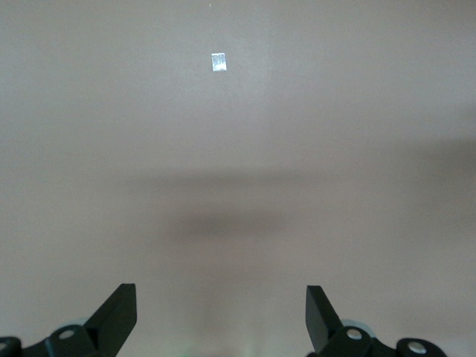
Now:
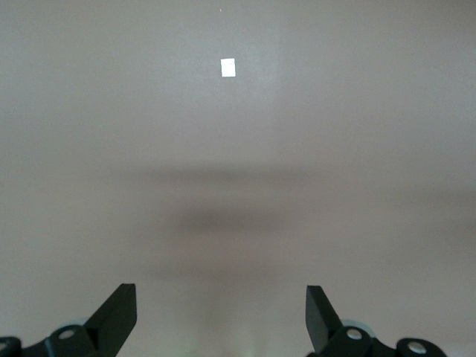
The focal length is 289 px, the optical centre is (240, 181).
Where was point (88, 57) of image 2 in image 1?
[79, 55]
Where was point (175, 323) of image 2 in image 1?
[173, 320]
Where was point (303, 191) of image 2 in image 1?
[297, 184]
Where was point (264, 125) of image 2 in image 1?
[256, 118]
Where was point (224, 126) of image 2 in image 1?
[217, 121]
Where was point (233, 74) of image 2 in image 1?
[224, 68]
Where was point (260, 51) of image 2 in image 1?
[250, 45]
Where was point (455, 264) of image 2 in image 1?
[454, 255]
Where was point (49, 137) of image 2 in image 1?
[43, 135]
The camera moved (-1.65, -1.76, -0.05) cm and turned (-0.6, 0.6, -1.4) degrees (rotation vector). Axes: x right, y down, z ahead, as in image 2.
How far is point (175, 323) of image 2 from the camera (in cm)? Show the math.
In image 1: (173, 320)
Lens distortion: small
Without the rotation = (173, 320) rotated by (0.6, -0.6, 1.4) degrees = (167, 315)
Shift in x = 167 − 175 = -8 px, too small to triangulate
Depth ≈ 64.0 cm
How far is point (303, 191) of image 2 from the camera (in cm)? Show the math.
In image 1: (297, 184)
Lens distortion: small
Without the rotation = (297, 184) rotated by (0.6, -0.6, 1.4) degrees = (294, 182)
Shift in x = 294 − 303 = -9 px, too small to triangulate
Depth ≈ 57.2 cm
